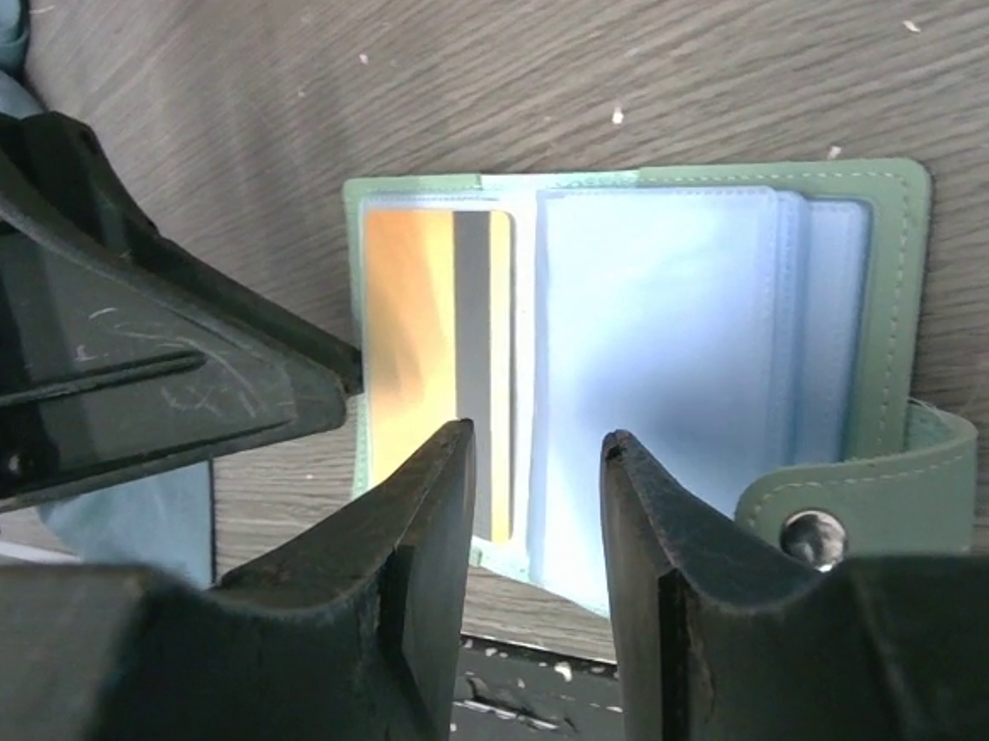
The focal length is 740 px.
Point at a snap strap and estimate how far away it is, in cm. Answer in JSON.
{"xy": [860, 511], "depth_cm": 11.3}
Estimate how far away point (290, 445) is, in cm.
26.7
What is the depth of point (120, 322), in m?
0.171
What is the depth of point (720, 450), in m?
0.145
